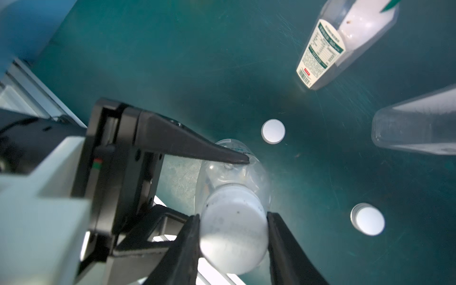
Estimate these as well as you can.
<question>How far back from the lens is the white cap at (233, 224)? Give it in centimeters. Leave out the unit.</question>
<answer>8.5</answer>
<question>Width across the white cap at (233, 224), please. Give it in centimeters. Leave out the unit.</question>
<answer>3.6</answer>
